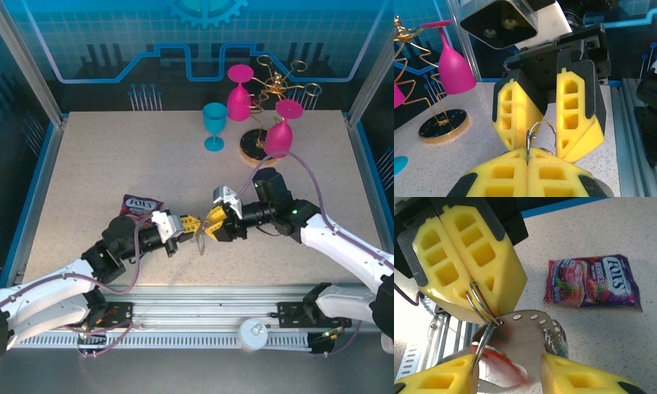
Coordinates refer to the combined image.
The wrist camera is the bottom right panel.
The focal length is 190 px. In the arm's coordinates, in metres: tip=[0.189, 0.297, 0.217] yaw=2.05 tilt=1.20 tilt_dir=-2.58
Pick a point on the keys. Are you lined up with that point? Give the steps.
Keys: pixel (496, 357)
Where the gripper would land, going straight down: (512, 369)
Error right in the picture ≈ -0.007 m
Error up in the picture ≈ 0.004 m
Picture right, in the arm's axes = (cos(yaw), sin(yaw)) = (cos(2.05), sin(2.05)) = (-0.461, 0.887)
Picture up, in the arm's axes = (-sin(yaw), cos(yaw)) = (-0.887, -0.461)
Move = error right × picture right + error up × picture up = -0.007 × (-0.461, 0.887) + 0.004 × (-0.887, -0.461) = (0.000, -0.008) m
Goal = tip + move = (0.189, 0.297) + (0.000, -0.008) = (0.189, 0.289) m
Distance to move = √(0.000² + (-0.008)²) = 0.008 m
Lined up (within 0.02 m)? 0.008 < 0.02, so yes
